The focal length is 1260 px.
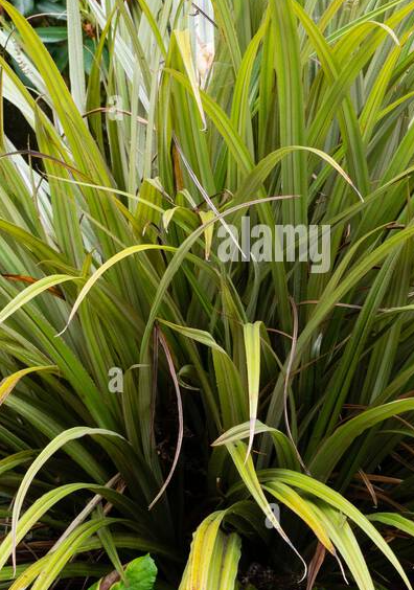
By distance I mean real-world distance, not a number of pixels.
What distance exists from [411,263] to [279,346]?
0.84 feet

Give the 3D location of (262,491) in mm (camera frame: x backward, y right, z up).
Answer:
(-1745, 78, -271)

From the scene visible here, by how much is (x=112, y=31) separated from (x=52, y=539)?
0.83 meters

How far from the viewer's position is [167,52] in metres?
1.91

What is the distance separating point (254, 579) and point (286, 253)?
51 centimetres

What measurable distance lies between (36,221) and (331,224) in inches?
19.9

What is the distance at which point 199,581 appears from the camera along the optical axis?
169 cm

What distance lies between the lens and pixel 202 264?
1.81 metres

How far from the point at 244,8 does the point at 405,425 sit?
71 cm

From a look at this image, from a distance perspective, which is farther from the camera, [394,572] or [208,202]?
[394,572]

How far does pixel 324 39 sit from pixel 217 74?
0.28m

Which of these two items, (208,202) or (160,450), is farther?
(160,450)

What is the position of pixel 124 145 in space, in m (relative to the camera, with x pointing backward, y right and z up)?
(-2.10, -0.13, 0.25)

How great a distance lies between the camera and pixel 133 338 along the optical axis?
1927 millimetres

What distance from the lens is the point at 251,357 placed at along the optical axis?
1.65 m

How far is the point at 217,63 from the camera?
2021 mm

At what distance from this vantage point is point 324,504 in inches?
71.3

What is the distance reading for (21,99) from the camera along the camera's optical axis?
7.29 ft

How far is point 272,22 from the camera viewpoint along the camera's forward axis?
1.82 m

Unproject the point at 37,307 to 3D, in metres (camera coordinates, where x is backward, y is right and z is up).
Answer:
(-2.00, -0.27, -0.02)
